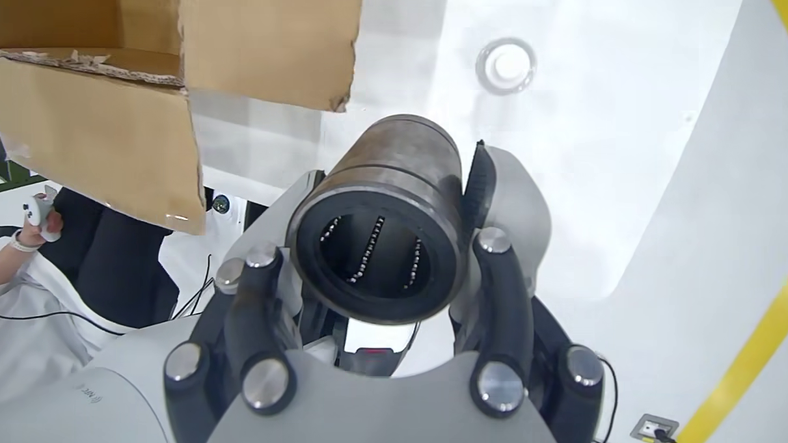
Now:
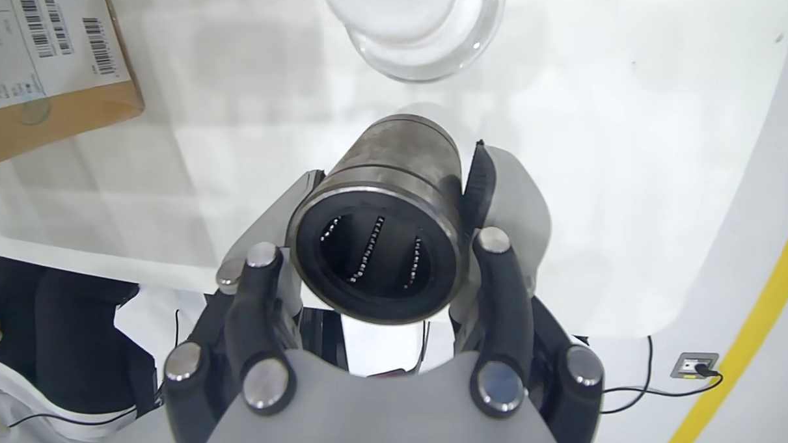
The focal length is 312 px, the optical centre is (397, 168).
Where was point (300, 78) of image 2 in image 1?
[413, 85]
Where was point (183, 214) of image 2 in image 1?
[303, 154]
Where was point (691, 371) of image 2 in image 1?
[650, 434]
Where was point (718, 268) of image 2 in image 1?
[689, 335]
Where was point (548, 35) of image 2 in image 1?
[557, 92]
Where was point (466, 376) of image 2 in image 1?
on the gripper
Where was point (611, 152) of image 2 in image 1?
[582, 164]
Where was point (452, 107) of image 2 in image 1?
[496, 120]
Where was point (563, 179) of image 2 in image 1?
[552, 175]
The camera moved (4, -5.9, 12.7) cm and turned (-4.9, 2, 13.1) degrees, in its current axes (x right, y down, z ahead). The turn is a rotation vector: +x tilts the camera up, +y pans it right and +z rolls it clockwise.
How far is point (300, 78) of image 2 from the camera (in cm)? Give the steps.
Same point in image 1: (413, 85)
Lens distortion: small
With the camera's turn undone = (413, 85) rotated by (4.9, -2, -13.1) degrees = (380, 56)
Shift in x = 380 - 300 = 80 px
Pixels from centre = 380 - 397 = -17 px
Depth = (focal length · move right - pixels from centre · move ahead) / shift = (312 · 4 - (-17) · 12.7) / 80 = (1248 - (-215.9)) / 80 = 1463.9 / 80 = 18.3 cm
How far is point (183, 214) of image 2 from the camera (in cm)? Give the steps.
Same point in image 1: (303, 154)
Lens distortion: small
With the camera's turn undone = (303, 154) rotated by (4.9, -2, -13.1) degrees = (287, 150)
Shift in x = 287 - 183 = 104 px
Pixels from centre = 287 - 397 = -110 px
Depth = (focal length · move right - pixels from centre · move ahead) / shift = (312 · 4 - (-110) · 12.7) / 104 = (1248 - (-1397)) / 104 = 2645 / 104 = 25.4 cm
